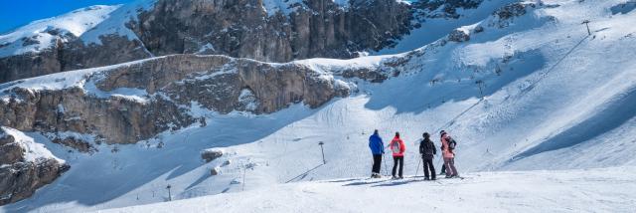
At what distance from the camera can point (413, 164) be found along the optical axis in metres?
32.6

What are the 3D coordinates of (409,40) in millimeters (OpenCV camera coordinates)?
(13454, -9672, 76375)

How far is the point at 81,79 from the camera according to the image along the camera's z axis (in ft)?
169

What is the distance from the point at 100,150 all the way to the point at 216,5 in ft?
104

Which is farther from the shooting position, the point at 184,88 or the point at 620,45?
the point at 184,88

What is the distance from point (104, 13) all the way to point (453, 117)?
59775 millimetres

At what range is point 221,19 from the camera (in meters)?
71.8

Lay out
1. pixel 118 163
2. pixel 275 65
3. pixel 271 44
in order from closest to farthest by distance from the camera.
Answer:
pixel 118 163, pixel 275 65, pixel 271 44

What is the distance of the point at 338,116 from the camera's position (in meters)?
46.2

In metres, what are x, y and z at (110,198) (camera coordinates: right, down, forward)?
(-15.56, 6.90, 39.19)

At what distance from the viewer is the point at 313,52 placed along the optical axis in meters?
73.2

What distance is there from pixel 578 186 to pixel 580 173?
2309 mm

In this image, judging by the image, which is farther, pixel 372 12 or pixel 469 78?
pixel 372 12

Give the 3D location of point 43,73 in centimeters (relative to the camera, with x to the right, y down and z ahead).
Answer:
(-3462, -419, 6575)

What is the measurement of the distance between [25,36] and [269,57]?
33456 mm

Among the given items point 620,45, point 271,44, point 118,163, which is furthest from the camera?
point 271,44

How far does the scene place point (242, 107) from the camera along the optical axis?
50906 mm

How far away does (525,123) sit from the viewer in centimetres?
3219

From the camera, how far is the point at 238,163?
4034 centimetres

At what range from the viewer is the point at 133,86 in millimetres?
52188

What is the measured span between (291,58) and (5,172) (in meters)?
37.7

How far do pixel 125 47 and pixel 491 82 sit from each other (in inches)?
1880

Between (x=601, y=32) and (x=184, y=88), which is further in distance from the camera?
(x=184, y=88)
